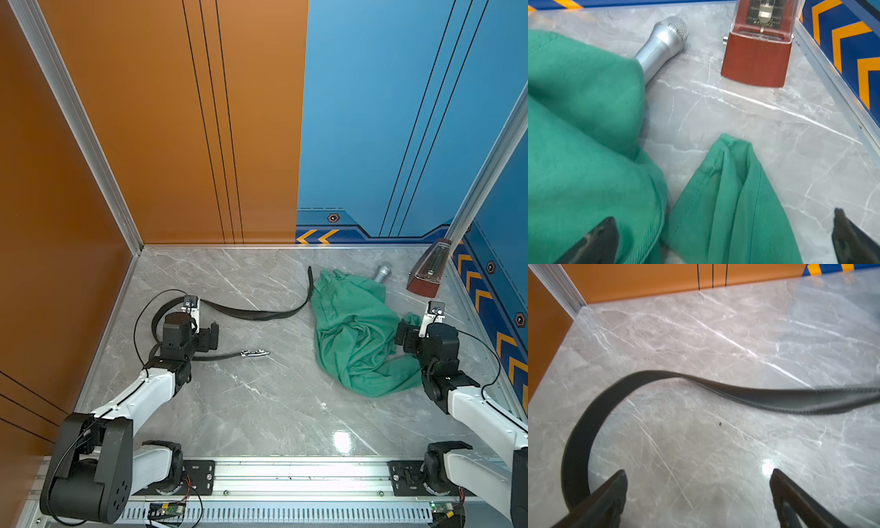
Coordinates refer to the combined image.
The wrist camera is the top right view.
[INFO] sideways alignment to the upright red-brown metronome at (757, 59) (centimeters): right 4
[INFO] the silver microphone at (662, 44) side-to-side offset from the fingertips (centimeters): left 9
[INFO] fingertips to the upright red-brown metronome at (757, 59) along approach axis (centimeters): 22
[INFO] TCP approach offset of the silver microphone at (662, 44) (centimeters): 25
